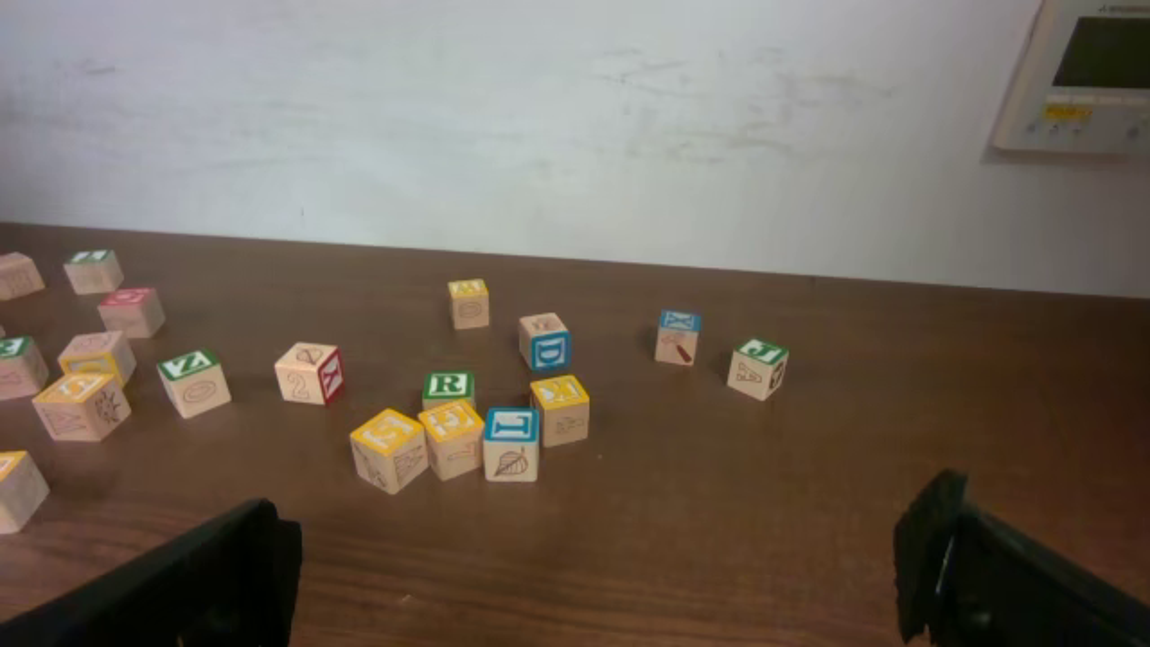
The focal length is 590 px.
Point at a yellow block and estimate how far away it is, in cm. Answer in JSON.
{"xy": [389, 430], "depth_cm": 33.2}
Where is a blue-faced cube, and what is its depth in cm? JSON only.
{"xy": [513, 423], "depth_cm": 34.0}
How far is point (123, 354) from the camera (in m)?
0.413
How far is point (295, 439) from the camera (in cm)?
37.1
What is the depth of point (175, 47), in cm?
57.1
